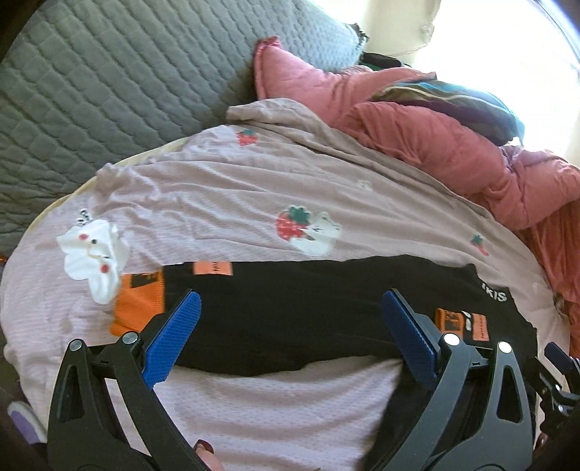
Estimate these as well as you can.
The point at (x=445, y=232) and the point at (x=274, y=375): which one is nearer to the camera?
The point at (x=274, y=375).
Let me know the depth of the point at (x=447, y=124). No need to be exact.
Approx. 42 centimeters.
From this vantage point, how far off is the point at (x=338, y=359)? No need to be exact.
Approx. 18 centimeters.
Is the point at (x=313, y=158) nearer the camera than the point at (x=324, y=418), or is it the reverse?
The point at (x=324, y=418).
